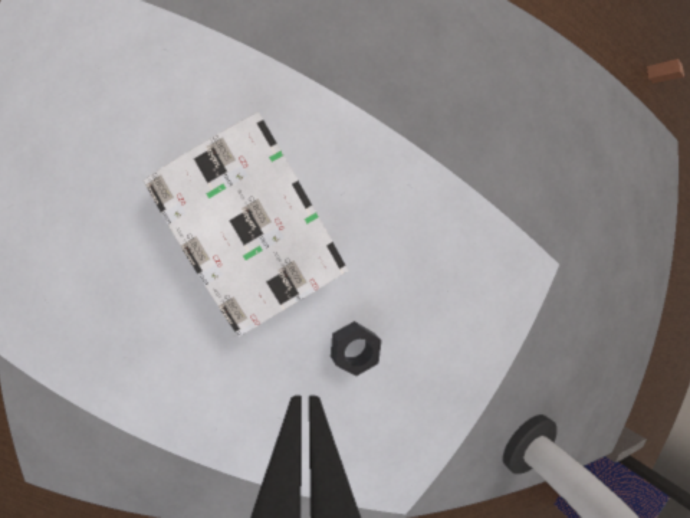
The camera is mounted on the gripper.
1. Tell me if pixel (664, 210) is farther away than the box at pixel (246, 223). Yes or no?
yes
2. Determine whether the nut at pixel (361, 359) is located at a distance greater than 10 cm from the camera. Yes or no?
yes
